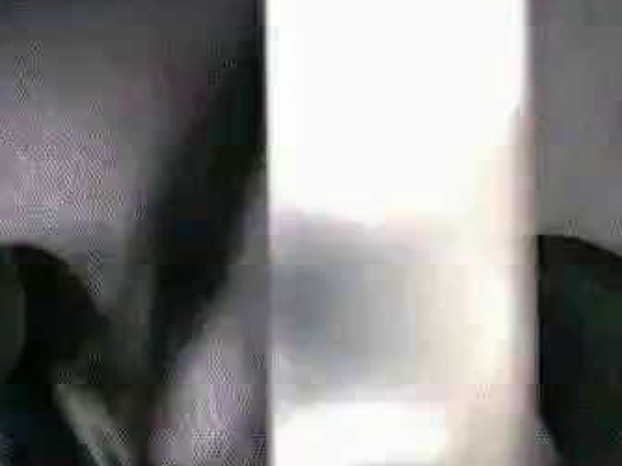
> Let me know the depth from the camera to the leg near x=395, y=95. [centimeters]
Depth: 8.6 cm.
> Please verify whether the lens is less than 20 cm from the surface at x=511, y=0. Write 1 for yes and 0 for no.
1
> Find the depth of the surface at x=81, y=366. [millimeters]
The camera is 124 mm from the surface at x=81, y=366.
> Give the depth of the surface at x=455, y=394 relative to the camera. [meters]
Looks like 0.085 m.
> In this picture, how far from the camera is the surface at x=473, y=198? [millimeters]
It's about 86 mm away.
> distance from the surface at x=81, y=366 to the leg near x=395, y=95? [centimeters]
Roughly 7.4 cm in a straight line.
